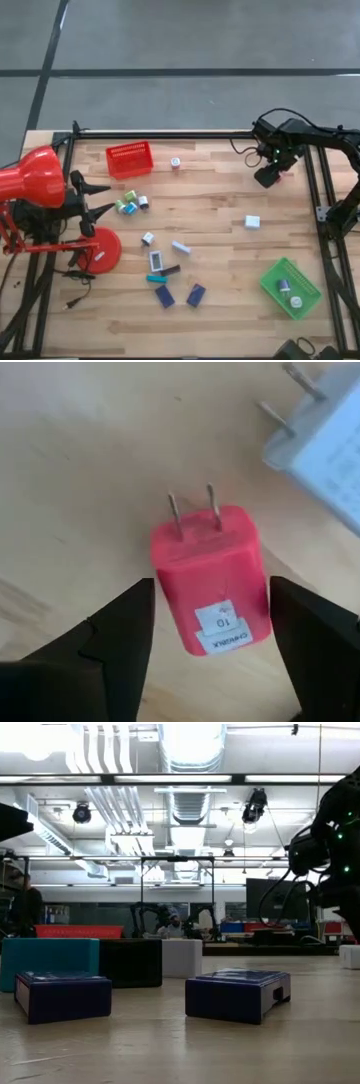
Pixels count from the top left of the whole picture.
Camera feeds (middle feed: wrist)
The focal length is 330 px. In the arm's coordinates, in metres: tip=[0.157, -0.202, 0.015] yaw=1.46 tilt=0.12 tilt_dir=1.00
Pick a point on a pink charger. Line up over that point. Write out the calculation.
Pink charger: at (206, 579)
Spot straight below the gripper: (219, 595)
Error right in the image ≈ -0.005 m
Error up in the image ≈ 0.010 m
Image right, in the arm's axes = (cos(yaw), sin(yaw)) = (cos(1.46), sin(1.46)) = (0.111, 0.994)
Image up, in the arm's axes = (-sin(yaw), cos(yaw)) = (-0.994, 0.111)
Move = error right · image right + error up · image up = -0.005 · (0.111, 0.994) + 0.010 · (-0.994, 0.111) = (-0.010, -0.004) m
Target = tip + move = (0.157, -0.202) + (-0.010, -0.004) = (0.147, -0.206) m
Length of the move = √((-0.010)² + (-0.004)²) = 0.011 m
Lined up already (within 0.02 m)? 0.011 < 0.02, so yes
